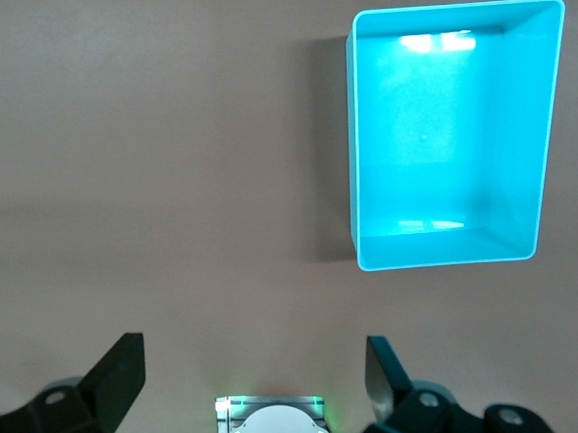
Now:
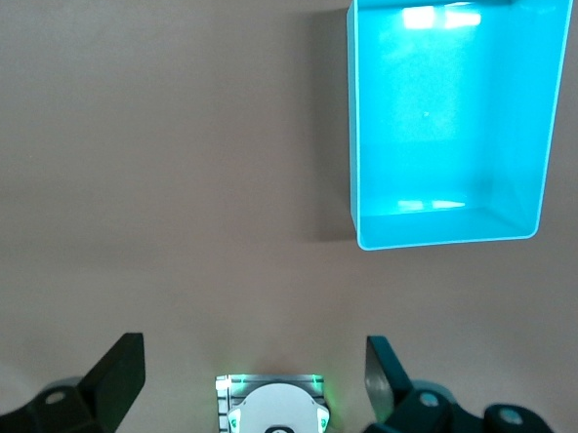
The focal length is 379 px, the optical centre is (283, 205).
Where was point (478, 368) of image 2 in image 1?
[481, 390]
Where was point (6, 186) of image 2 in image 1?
[12, 206]
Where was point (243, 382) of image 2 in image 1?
[243, 404]
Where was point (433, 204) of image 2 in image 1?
[433, 224]
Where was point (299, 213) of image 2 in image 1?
[300, 233]
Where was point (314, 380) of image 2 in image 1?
[315, 402]
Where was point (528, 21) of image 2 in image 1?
[521, 50]
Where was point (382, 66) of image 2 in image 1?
[380, 91]
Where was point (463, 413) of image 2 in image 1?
on the gripper
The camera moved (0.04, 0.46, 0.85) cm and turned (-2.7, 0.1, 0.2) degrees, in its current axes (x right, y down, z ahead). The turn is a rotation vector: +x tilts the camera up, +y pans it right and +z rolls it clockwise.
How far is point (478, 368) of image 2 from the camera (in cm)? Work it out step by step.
In image 1: (481, 390)
Lens distortion: small
With the camera's turn undone = (481, 390) rotated by (2.7, -0.1, -0.2) degrees = (477, 368)
Shift in x = 477 - 478 = -1 px, too small to triangulate
Depth by eye ≈ 68.8 cm
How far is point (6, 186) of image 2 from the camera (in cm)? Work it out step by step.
In image 1: (12, 206)
Lens distortion: small
With the camera's turn undone = (12, 206) rotated by (2.7, -0.1, -0.2) degrees = (11, 189)
Shift in x = 11 - 6 = 5 px, too small to triangulate
Depth by eye ≈ 56.8 cm
